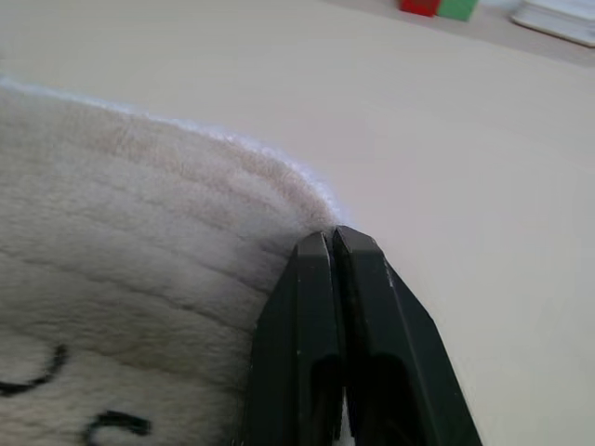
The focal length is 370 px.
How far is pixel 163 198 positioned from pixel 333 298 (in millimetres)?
57

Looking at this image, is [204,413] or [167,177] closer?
[204,413]

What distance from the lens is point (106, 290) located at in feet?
0.252

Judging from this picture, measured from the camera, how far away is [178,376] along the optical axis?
6.9 centimetres

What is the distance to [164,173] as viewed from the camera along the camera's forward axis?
0.103 meters

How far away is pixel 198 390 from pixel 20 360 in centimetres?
3.3

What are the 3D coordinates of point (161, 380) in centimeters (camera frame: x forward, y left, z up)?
(6.8, 2.5, -2.9)

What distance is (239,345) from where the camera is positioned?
0.074 metres

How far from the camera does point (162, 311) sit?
0.076 meters

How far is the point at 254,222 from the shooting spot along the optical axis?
10.0 cm

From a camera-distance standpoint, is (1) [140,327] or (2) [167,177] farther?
(2) [167,177]

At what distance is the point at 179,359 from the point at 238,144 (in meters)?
0.066

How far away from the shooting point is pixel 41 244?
8.1 centimetres

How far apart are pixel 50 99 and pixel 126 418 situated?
0.309 feet

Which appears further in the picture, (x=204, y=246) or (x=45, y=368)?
(x=204, y=246)

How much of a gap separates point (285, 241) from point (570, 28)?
49.5 centimetres

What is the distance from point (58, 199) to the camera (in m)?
0.090

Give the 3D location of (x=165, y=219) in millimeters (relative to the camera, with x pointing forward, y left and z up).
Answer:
(94, 33, 1)

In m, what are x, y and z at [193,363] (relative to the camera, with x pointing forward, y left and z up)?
(0.071, 0.019, -0.027)

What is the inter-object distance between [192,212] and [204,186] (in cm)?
1.0

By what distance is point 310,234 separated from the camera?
9.0 cm
